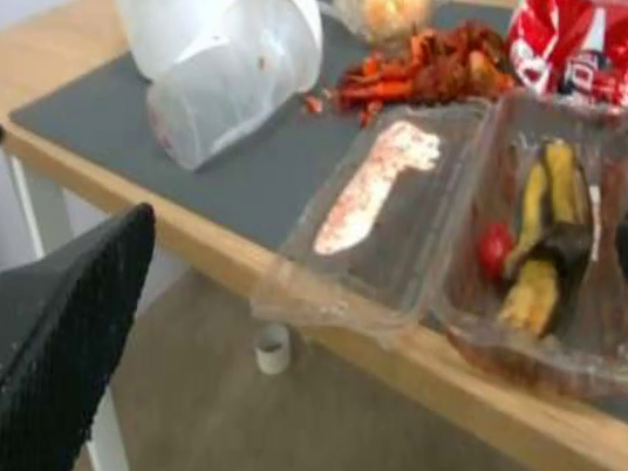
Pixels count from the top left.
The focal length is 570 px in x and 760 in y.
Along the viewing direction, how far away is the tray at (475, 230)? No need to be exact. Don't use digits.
thirty-one centimetres

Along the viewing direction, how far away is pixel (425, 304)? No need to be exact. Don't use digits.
twenty-seven centimetres

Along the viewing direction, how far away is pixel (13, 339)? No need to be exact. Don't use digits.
eight centimetres

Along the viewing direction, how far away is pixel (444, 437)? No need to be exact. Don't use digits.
one hundred twenty-one centimetres

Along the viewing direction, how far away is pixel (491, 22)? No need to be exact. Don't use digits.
fifty-eight centimetres

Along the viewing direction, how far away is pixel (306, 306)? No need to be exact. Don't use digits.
twenty-nine centimetres

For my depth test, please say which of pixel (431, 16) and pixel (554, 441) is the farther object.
pixel (431, 16)

